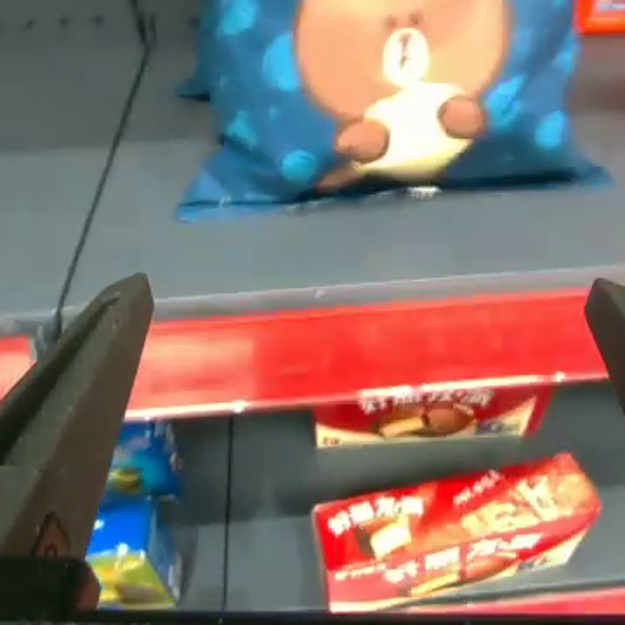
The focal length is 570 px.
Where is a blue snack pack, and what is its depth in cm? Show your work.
Pixel: (382, 94)
Edges: (216, 109), (570, 74)
Apparent size = sqrt((570 - 216)**2 + (109 - 74)**2) = 356 px
True size ~ 15.5 cm
Distance = focal length * true size / apparent size = 570 * 15.5 / 356 = 24.8 cm
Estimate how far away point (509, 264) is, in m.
0.245
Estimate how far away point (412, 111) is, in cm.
23.5
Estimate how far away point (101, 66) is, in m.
0.411
